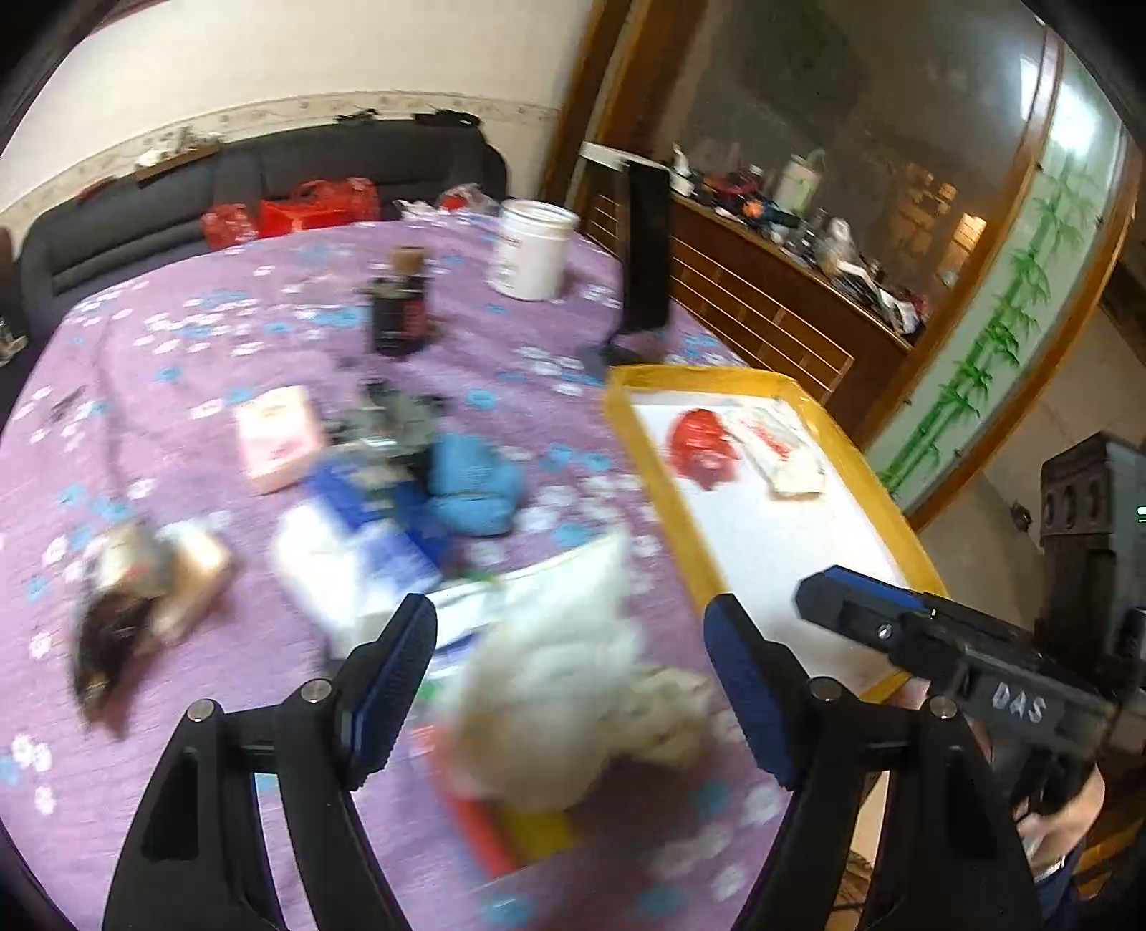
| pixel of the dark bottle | <398, 309> |
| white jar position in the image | <531, 251> |
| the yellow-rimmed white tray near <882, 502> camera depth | 34 cm |
